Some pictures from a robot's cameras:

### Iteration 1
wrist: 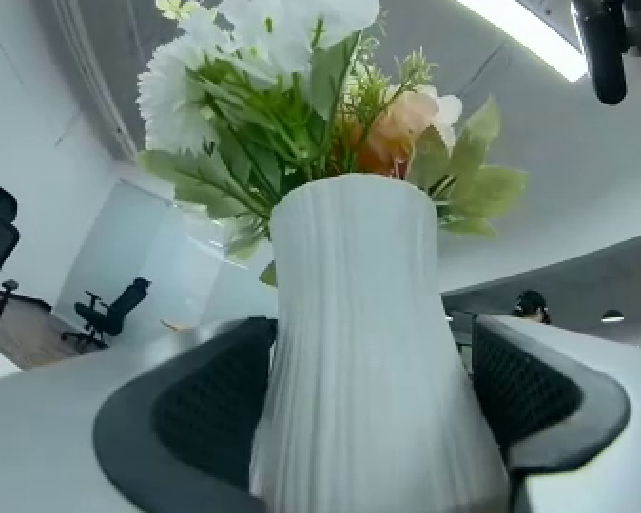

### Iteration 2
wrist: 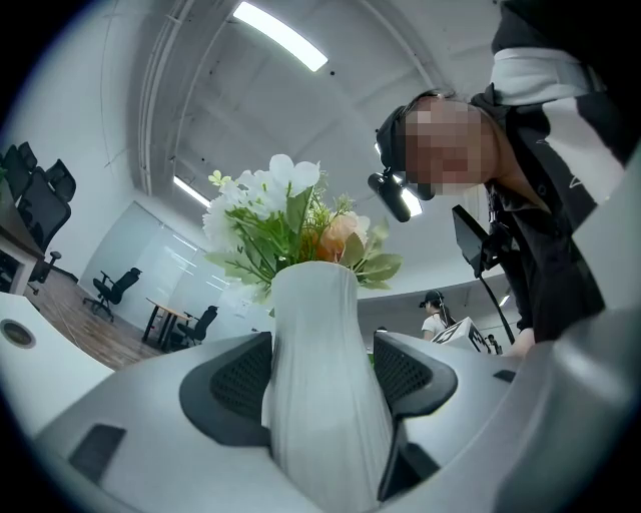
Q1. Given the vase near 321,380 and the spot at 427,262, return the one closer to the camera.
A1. the vase near 321,380

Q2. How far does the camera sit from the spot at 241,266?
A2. 0.105 m

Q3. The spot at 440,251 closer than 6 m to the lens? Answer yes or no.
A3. yes

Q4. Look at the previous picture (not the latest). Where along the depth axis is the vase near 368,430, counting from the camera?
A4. 0.088 m

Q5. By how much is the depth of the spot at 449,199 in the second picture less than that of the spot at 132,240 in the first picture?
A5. 0.772 m

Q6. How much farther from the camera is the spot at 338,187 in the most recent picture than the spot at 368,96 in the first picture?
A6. 2.364 m

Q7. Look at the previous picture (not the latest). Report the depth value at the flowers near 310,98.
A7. 0.100 m

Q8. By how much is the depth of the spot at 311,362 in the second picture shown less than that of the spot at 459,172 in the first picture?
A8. 0.040 m

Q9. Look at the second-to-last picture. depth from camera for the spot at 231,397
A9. 0.094 m

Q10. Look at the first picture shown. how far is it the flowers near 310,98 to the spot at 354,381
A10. 0.103 m

